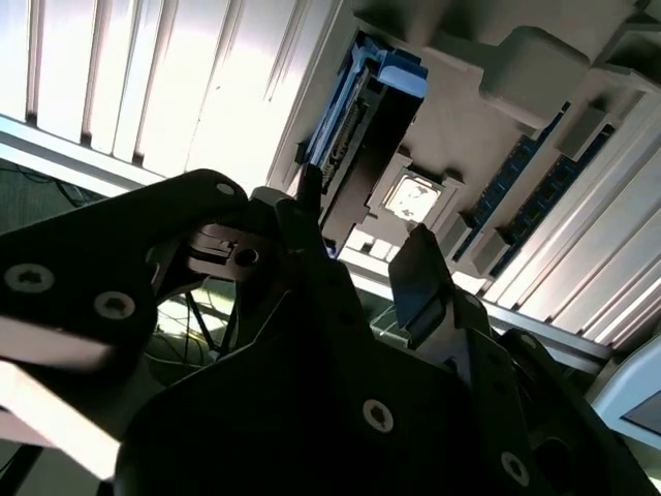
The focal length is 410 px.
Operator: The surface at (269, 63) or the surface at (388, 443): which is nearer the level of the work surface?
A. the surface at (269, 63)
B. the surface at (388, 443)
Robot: A.
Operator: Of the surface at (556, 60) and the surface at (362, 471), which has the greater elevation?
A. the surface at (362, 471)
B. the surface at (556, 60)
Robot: A.
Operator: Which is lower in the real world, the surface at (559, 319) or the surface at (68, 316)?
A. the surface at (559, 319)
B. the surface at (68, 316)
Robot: A.
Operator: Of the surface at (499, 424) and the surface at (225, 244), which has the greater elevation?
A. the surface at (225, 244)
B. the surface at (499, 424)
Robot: B.
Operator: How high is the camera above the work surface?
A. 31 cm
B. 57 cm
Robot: A.
